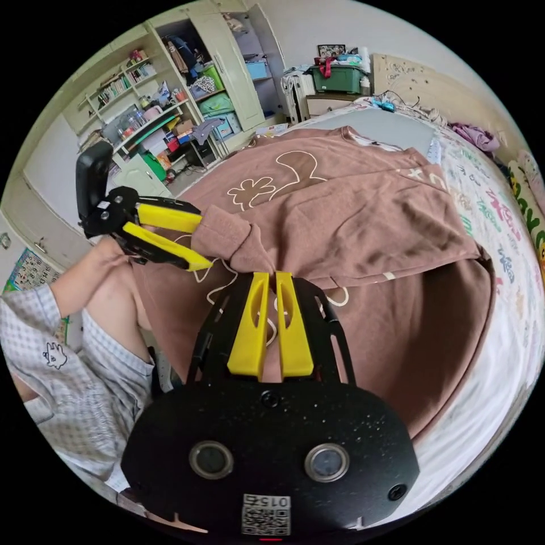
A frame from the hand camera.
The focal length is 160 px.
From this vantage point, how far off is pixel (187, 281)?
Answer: I'd say 19.8 cm.
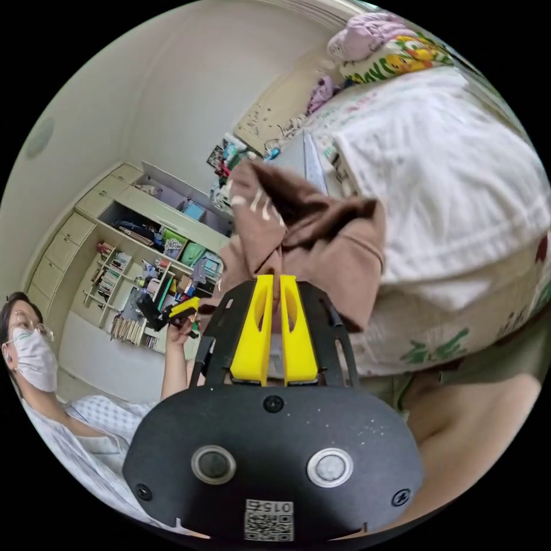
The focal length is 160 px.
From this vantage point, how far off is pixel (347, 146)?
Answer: I'd say 19.8 cm.
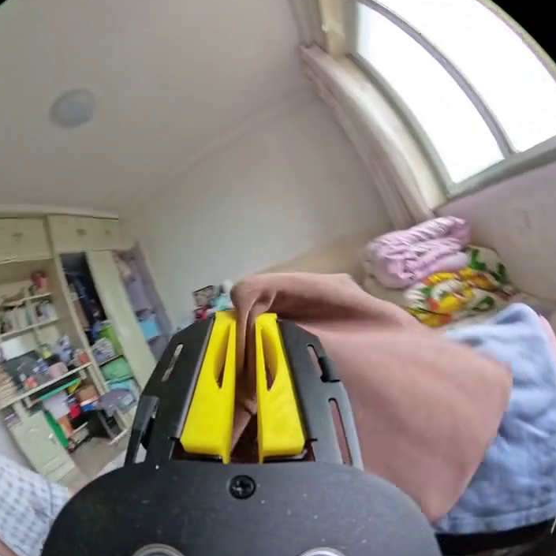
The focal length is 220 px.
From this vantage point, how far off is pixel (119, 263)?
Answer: I'd say 249.5 cm.
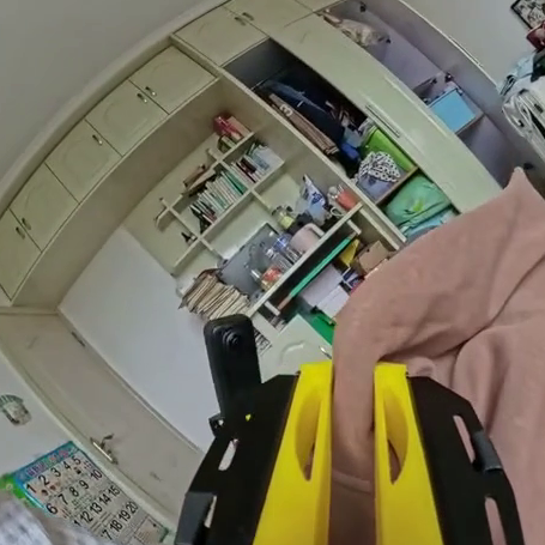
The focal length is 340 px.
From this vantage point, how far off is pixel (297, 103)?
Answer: I'd say 211.6 cm.
